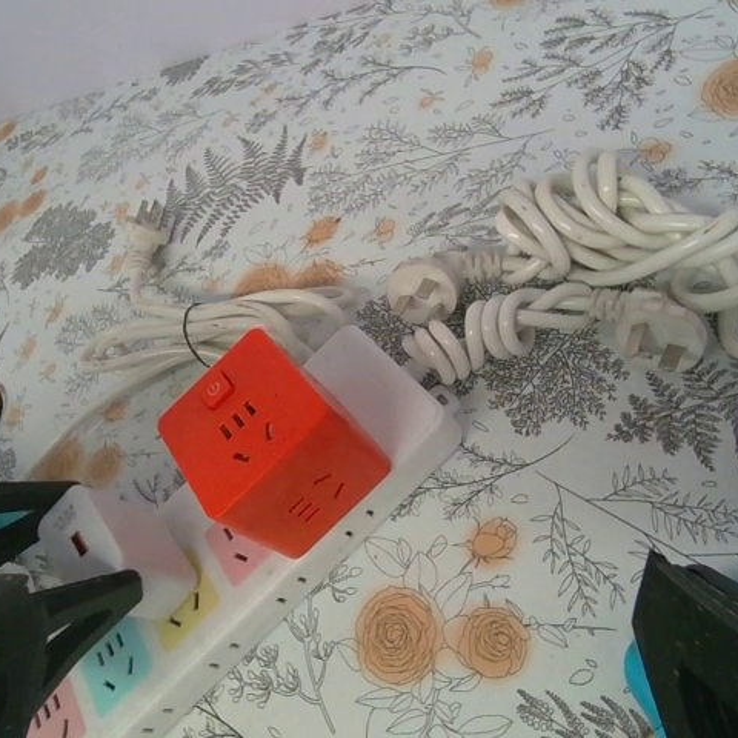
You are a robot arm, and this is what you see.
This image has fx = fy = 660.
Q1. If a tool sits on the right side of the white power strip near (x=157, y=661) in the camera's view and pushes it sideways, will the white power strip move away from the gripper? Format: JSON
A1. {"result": "yes"}

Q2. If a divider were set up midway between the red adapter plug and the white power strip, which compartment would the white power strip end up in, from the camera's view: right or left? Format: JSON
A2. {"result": "left"}

